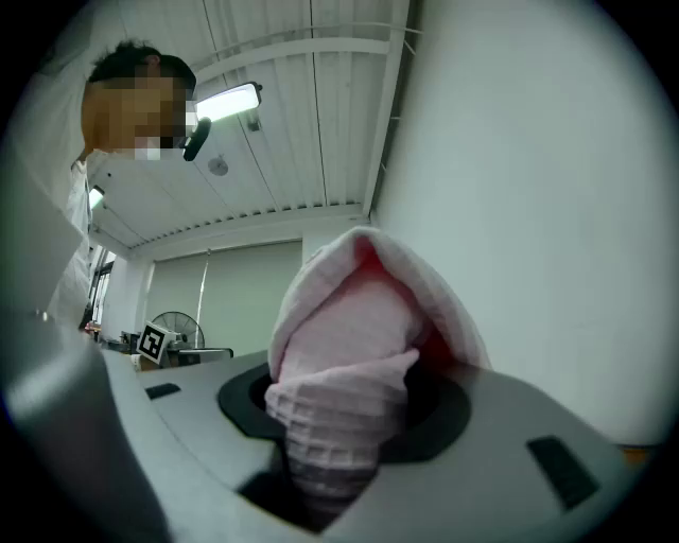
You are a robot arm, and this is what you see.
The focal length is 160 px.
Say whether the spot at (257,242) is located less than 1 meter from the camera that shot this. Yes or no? no
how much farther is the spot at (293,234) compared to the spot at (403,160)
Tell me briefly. Close to 1.01 meters.
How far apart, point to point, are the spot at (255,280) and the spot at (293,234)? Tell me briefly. Roughly 0.83 meters in a straight line.
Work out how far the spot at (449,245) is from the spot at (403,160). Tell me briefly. Approximately 0.87 meters.
